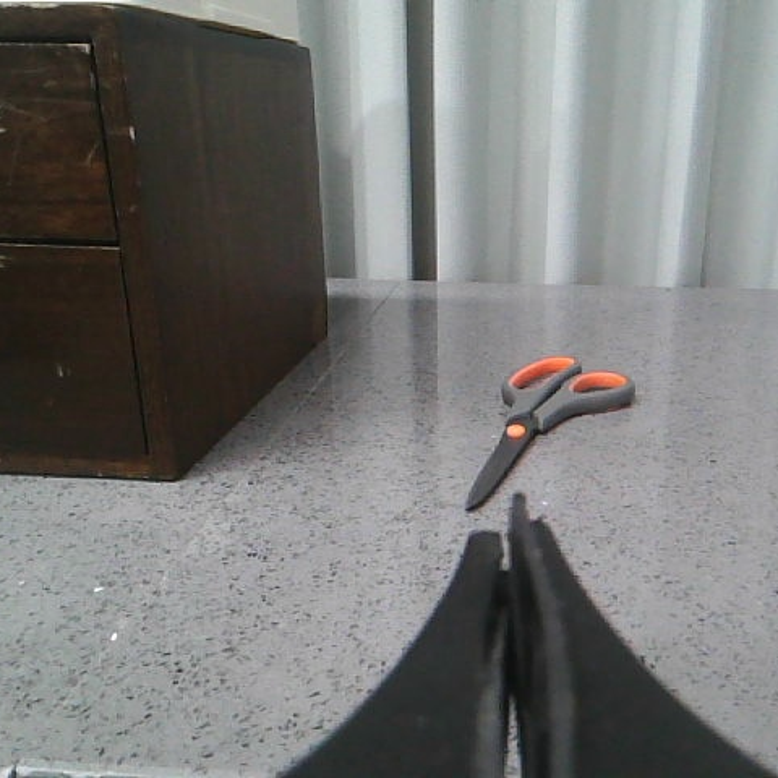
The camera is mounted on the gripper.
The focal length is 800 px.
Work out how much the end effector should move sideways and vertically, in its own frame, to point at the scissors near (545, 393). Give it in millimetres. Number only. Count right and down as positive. [22, 111]
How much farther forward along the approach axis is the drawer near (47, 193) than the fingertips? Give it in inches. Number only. 9.5
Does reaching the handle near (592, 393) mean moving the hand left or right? right
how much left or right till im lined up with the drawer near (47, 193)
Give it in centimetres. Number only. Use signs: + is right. -19.3
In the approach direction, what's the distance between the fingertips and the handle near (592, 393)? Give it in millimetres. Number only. 347
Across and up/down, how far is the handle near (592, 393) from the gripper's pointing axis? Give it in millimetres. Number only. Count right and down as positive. [51, 110]
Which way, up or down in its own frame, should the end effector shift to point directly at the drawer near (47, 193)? up
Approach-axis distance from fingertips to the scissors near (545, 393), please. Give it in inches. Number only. 13.8
